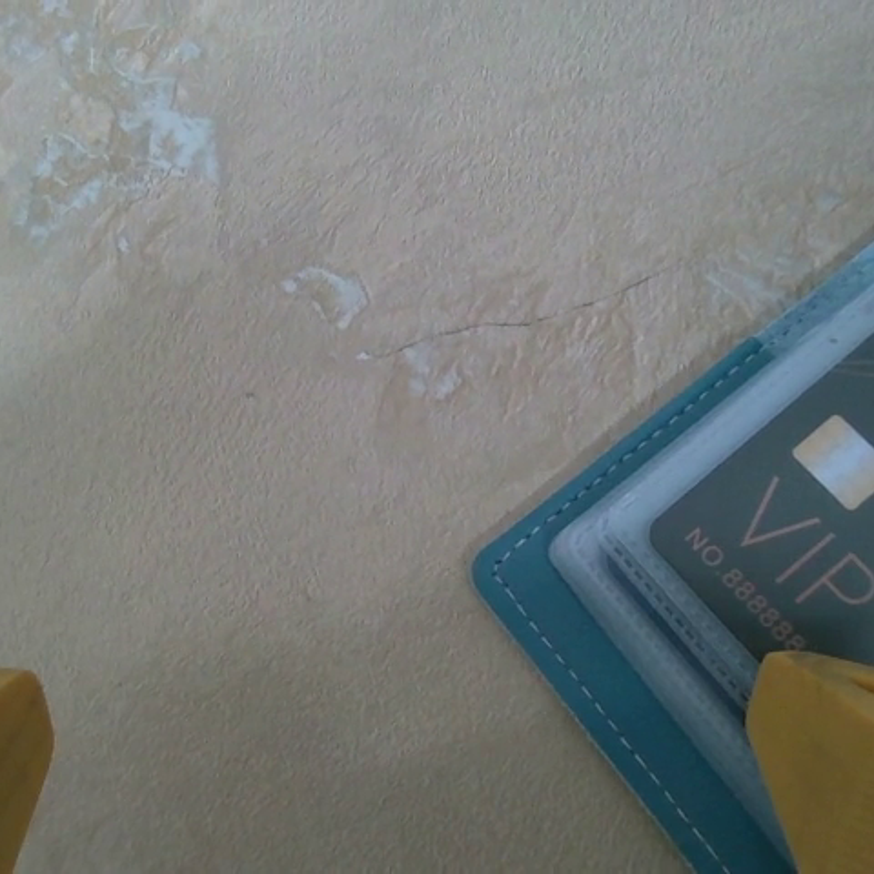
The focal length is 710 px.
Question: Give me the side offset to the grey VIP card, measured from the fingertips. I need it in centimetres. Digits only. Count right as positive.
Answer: 6.0

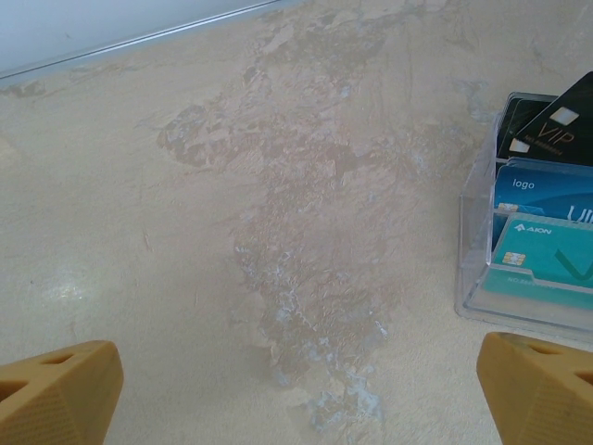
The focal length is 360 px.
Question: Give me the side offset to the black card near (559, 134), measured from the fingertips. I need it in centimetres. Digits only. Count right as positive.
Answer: 14.9

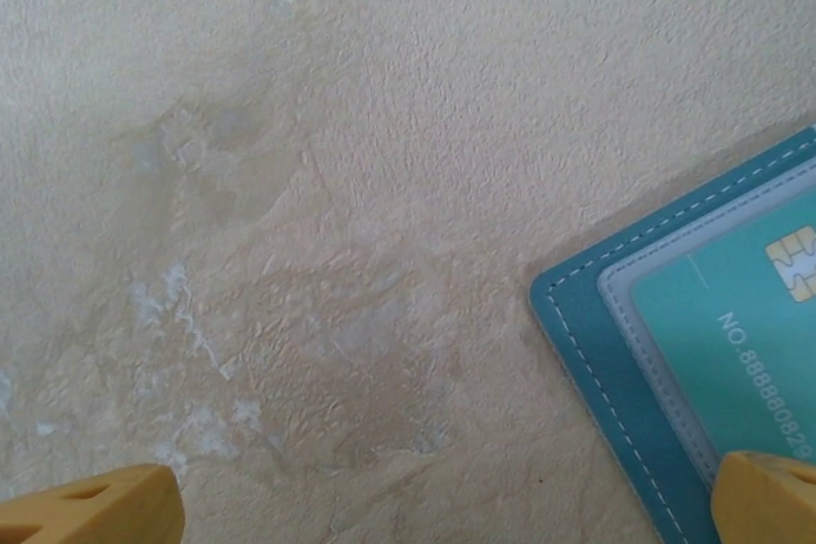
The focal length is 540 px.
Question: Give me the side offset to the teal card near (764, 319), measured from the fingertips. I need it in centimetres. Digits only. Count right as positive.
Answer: 5.6

